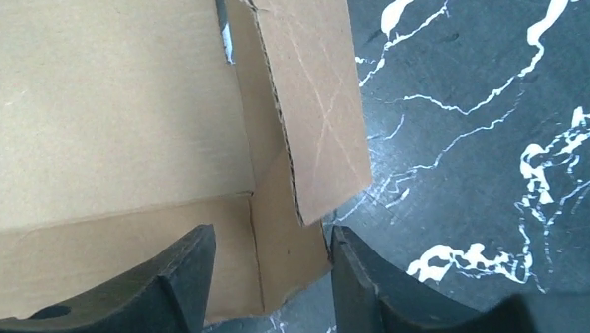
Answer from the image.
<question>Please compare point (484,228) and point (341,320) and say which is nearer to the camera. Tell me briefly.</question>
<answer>point (341,320)</answer>
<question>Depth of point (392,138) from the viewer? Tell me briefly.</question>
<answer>Roughly 21.1 centimetres.</answer>
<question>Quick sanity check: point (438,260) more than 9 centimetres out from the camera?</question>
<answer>yes</answer>
